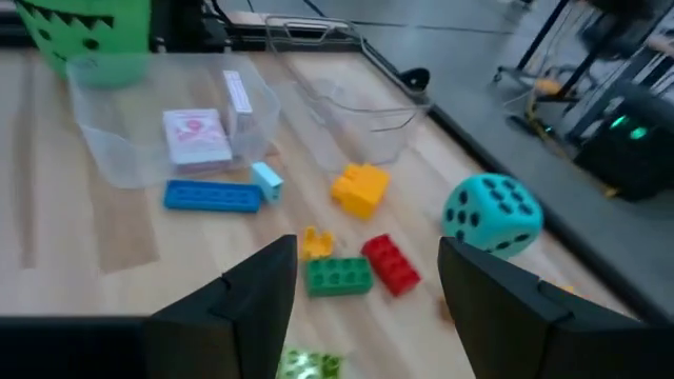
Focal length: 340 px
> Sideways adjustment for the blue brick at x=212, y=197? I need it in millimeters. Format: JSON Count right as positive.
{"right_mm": -146}
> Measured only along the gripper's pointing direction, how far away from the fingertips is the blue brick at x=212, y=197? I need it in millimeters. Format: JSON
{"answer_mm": 248}
